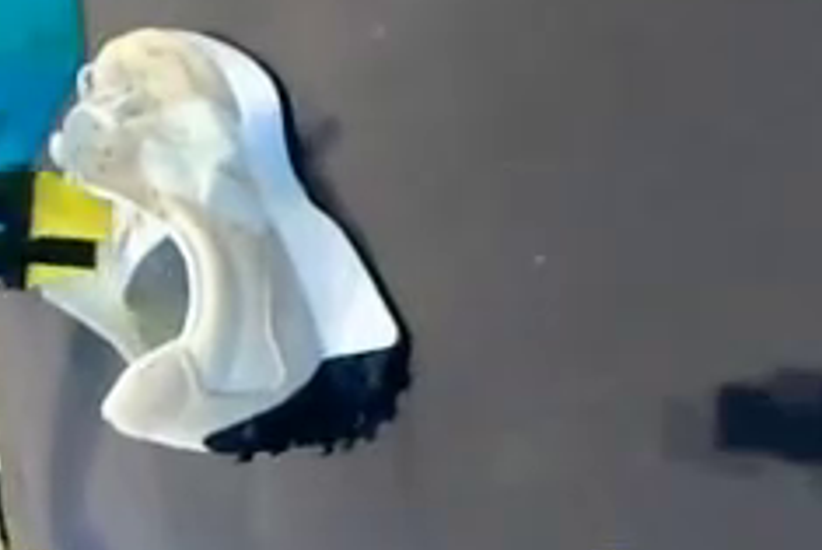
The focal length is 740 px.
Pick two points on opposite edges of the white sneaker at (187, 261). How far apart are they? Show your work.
Actual size: about 13.0 cm
Edges: (78, 318), (308, 199)
Apparent size = sqrt((308 - 78)^2 + (318 - 199)^2) = 259 px
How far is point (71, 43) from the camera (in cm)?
60.7
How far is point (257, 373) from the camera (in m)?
0.312
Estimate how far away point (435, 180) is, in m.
0.301
